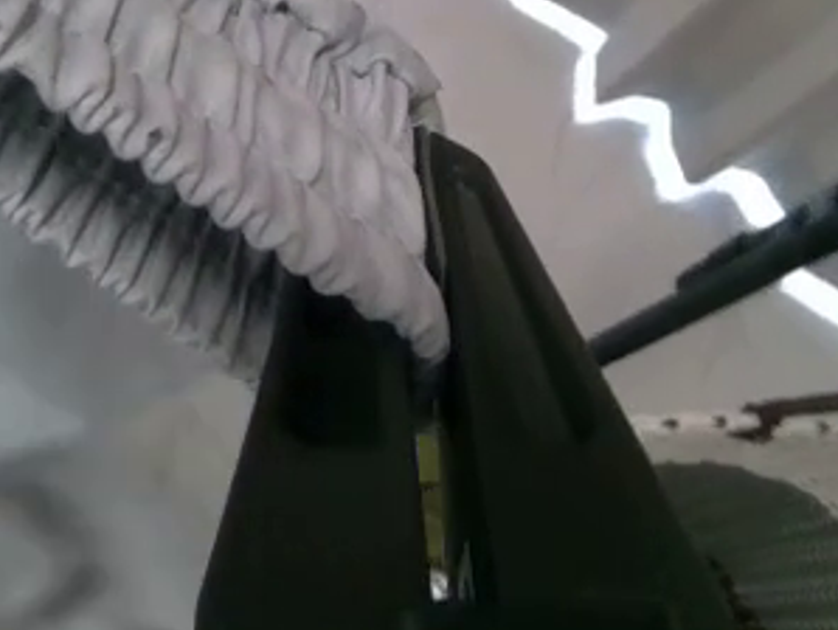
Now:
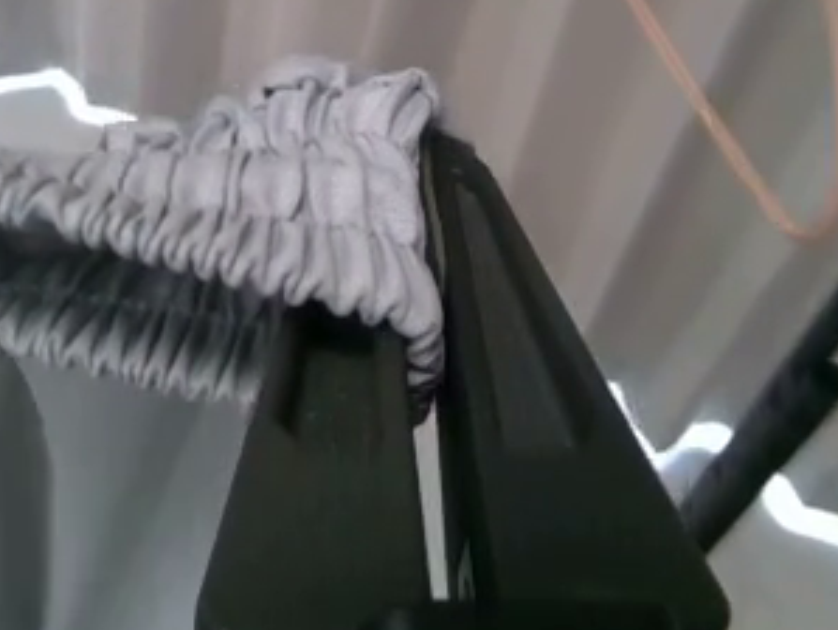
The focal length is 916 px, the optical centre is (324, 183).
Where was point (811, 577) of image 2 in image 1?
[792, 337]
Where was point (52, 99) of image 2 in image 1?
out of view
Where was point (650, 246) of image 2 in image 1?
out of view
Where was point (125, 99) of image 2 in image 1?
out of view
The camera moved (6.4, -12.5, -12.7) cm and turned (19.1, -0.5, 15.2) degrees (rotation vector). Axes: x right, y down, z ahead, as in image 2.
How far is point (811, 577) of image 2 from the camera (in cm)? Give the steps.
Same point in image 1: (792, 337)
Lens distortion: small
With the camera's turn undone = (792, 337) rotated by (-19.1, 0.5, -15.2) degrees = (917, 529)
Disparity in x = 917 - 811 = 106 px
Pixels from centre = 917 - 324 = 593 px
Depth = (focal length * move right - pixels from centre * move ahead) / disparity = (916 * 6.4 - 593 * (-12.7)) / 106 = (5862.4 - (-7531.1)) / 106 = 13393.5 / 106 = 126.4 cm
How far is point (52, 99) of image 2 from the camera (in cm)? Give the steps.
Same point in image 1: out of view, so can't triangulate
Depth ≈ 181.9 cm
